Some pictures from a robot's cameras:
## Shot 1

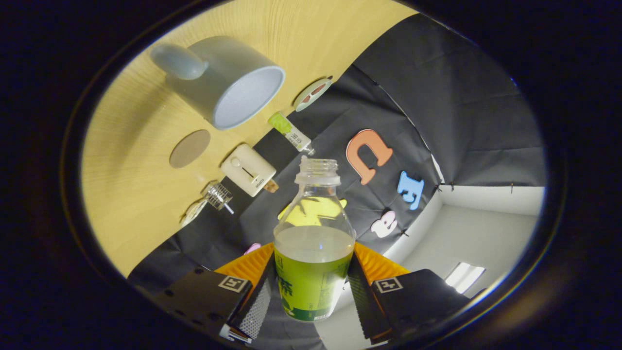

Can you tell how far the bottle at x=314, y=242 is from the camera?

9.3 cm

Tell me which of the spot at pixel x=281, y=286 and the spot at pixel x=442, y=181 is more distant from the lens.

The spot at pixel x=442, y=181

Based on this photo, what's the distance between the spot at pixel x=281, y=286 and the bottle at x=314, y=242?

6.8 cm

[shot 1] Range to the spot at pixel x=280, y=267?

9.9 cm

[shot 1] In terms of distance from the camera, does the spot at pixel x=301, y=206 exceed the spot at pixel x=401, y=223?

No

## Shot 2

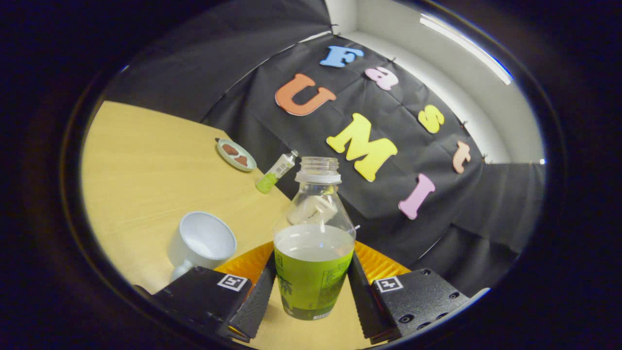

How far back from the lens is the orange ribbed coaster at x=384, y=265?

8.6 cm

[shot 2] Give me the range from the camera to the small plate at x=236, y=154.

63.8 cm

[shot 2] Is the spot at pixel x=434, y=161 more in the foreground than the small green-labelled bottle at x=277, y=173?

No

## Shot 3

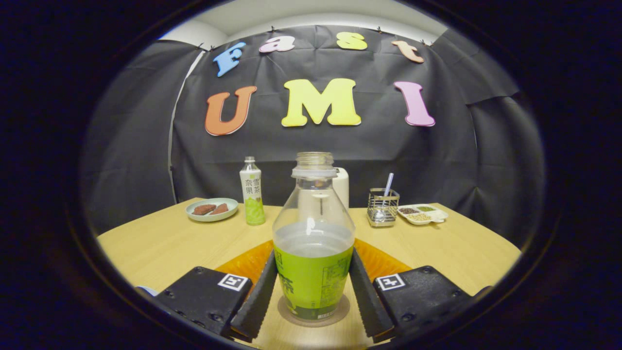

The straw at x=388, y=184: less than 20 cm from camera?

No

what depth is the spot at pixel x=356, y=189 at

64.0 cm

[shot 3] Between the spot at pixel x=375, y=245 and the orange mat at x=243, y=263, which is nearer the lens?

The orange mat at x=243, y=263

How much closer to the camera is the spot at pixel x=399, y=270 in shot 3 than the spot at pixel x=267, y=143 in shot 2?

72.0 cm

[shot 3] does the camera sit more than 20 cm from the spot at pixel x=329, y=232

No

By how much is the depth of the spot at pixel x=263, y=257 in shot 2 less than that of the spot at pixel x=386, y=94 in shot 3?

48.5 cm

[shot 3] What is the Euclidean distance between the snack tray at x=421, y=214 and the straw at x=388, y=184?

16.3 cm

